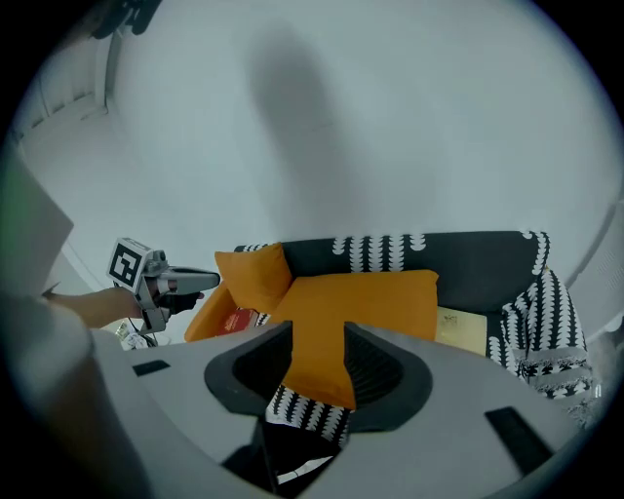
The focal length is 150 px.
Q: how much farther is the spot at (264, 213) compared to the spot at (372, 125)
(A) 34.3 cm (B) 66.6 cm (C) 17.7 cm
A: A
Q: From where this photo was taken, how far away is the spot at (413, 287)?
(A) 21.3 cm (B) 55.5 cm (C) 34.4 cm (D) 89.5 cm
A: C
Q: Less than 64 cm from the camera: is that where the spot at (321, 351) is?
(A) No (B) Yes
A: B
Q: Determine whether the spot at (317, 342) is positioned at a distance of less than 23 cm from the camera.
(A) No (B) Yes
A: A
Q: For the log: distance between the spot at (275, 232) and the spot at (321, 351)?
(A) 36.7 cm (B) 51.8 cm
A: B
Q: the depth at the spot at (348, 147)?
(A) 87.3 cm (B) 54.0 cm (C) 33.5 cm (D) 141.0 cm
A: C
